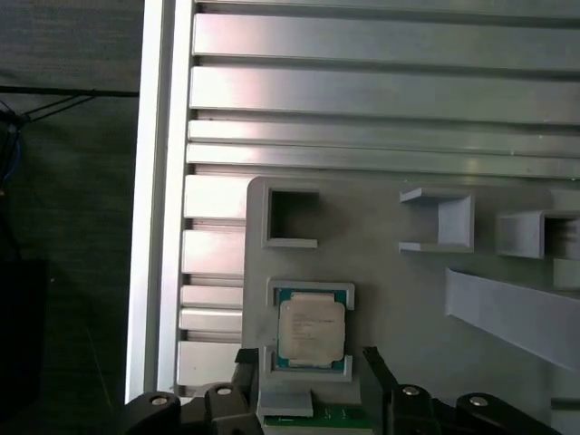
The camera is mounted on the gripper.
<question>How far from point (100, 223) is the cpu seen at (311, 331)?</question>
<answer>42.0 in</answer>
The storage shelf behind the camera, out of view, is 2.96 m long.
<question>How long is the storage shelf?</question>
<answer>2.96 m</answer>
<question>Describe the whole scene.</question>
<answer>A grey board with several raised holders sits on a ribbed aluminium surface, and one holder contains a computer processor. Black gripper fingers reach in from the bottom edge, with a green circuit board between them. To the left of the metal surface is a dark area with some black cables.</answer>
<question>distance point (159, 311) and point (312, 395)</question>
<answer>4.9 in</answer>
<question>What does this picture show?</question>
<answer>A robot gripper is positioned over a grey fixture holding a computer processor, on a slotted metal work surface.</answer>
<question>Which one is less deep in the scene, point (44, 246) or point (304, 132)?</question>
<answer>Point (304, 132)</answer>
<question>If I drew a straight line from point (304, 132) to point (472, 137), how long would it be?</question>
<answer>4.9 in</answer>
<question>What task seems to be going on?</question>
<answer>The gripper seems to be handling computer parts at a fixture.</answer>
